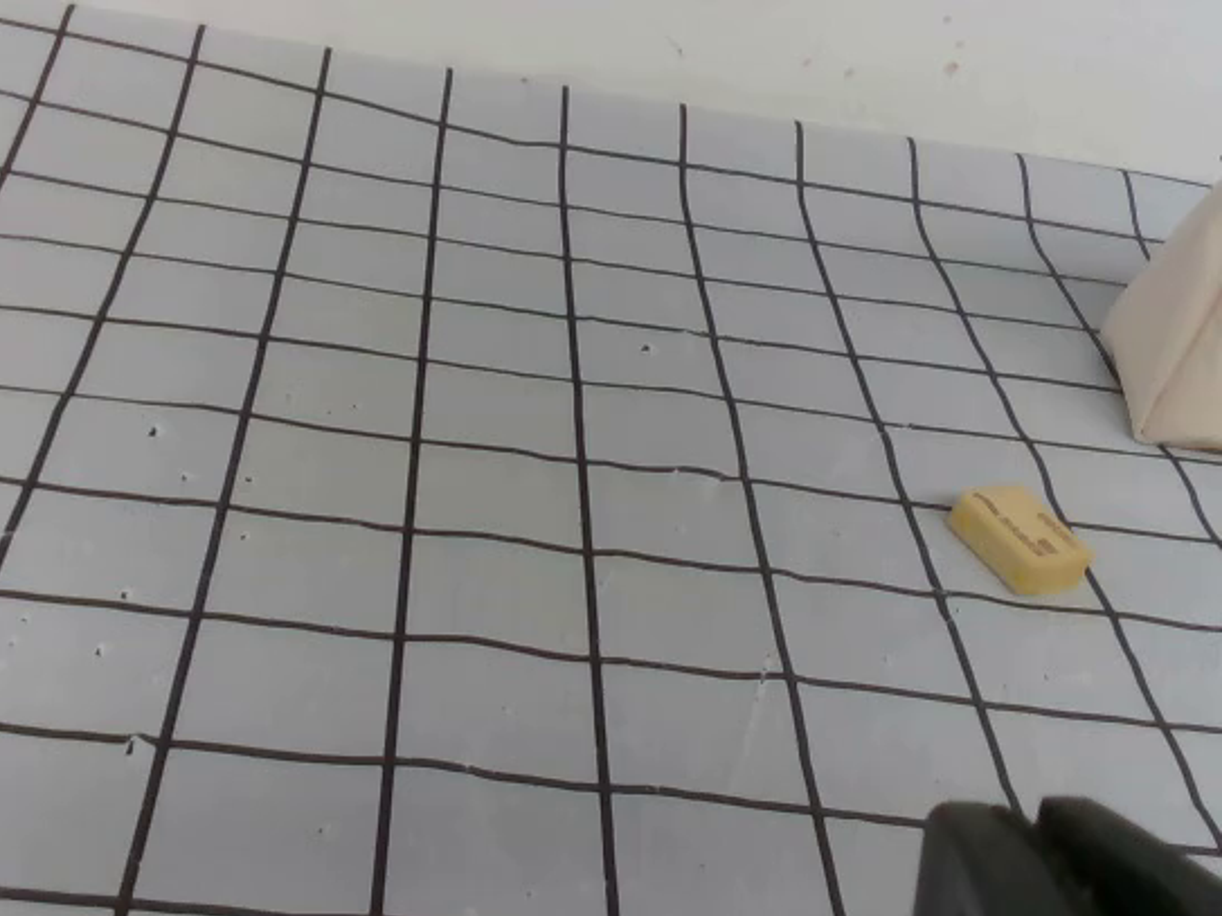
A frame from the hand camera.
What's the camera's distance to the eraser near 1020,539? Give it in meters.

0.412 meters.

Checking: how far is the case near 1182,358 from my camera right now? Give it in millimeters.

455 millimeters.

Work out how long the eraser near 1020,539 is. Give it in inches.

1.7 inches.

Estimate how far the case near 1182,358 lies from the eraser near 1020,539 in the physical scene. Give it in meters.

0.101 meters.

